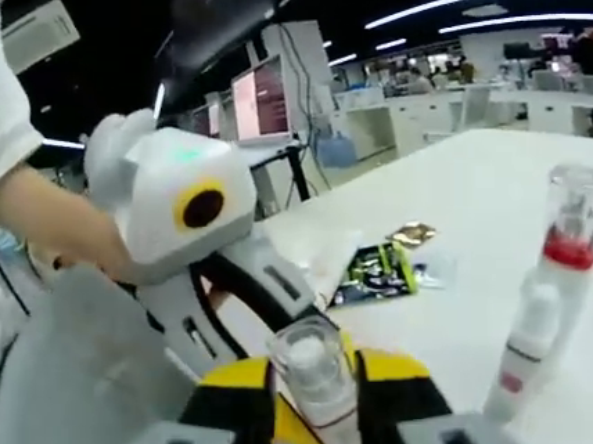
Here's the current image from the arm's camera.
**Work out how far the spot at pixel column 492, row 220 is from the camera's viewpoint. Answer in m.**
I'd estimate 0.376 m.

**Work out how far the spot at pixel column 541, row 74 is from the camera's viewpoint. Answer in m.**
I'd estimate 2.303 m.

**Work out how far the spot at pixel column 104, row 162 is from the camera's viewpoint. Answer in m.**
I'd estimate 0.109 m.

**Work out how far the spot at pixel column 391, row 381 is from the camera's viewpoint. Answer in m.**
I'd estimate 0.085 m.

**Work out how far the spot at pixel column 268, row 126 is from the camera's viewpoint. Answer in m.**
I'd estimate 0.777 m.

